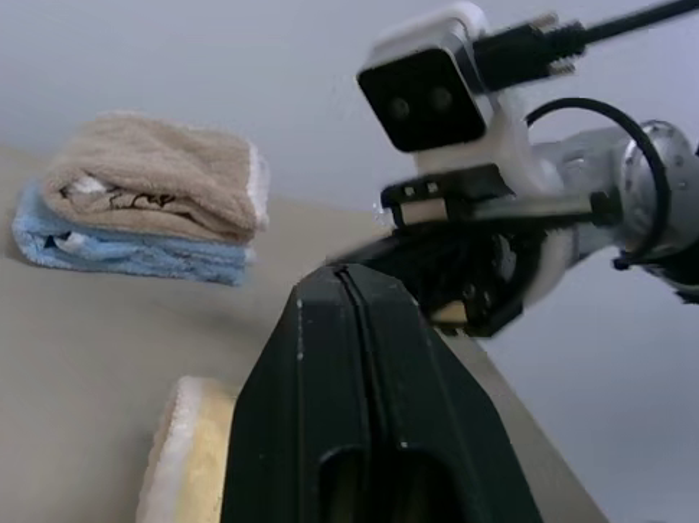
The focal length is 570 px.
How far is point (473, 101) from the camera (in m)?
0.188
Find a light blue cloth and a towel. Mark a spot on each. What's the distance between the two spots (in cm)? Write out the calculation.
Light blue cloth: pixel (104, 251), depth ≈ 38.3 cm
Towel: pixel (133, 172), depth ≈ 37.1 cm
Offset in the image plane ≈ 5.6 cm
Depth offset = 38.3 - 37.1 = 1.2 cm
Total distance = sqrt(offset in the image plane^2 + depth offset^2) = sqrt(5.6^2 + 1.2^2) = 5.7 cm
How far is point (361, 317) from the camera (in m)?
0.074
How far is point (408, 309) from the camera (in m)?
0.075
